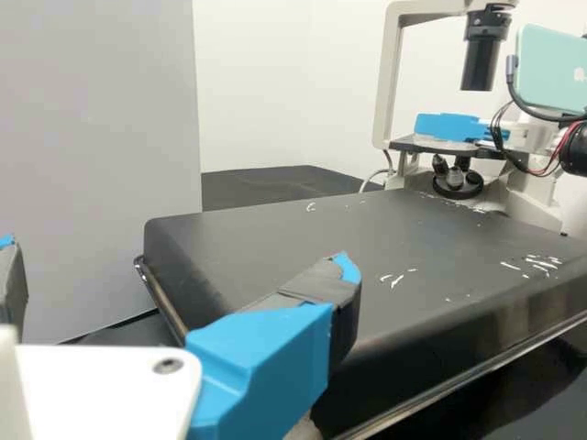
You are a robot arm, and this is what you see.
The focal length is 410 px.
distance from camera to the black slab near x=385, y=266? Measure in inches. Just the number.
12.3
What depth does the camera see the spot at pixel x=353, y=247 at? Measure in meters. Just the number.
0.351
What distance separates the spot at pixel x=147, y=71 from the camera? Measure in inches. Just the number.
15.6
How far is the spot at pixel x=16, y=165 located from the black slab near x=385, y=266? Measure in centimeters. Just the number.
31.7
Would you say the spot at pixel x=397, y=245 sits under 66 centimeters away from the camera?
Yep
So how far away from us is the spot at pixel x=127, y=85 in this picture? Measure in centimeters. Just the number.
38.8
